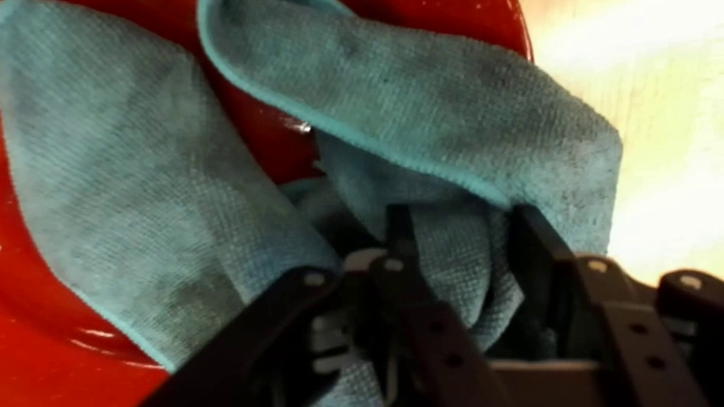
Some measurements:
Question: In this picture, how far from the camera is the glossy red-orange plate at (x=4, y=341)?
Answer: Approximately 22.4 cm.

Question: Find which of the spot at (x=288, y=192) and the blue towel at (x=126, y=141) lies farther from the camera.
Answer: Probably the spot at (x=288, y=192).

Question: Hey, which is nearer the camera, the spot at (x=6, y=390) or the spot at (x=46, y=222)?
Answer: Looks like the spot at (x=46, y=222).

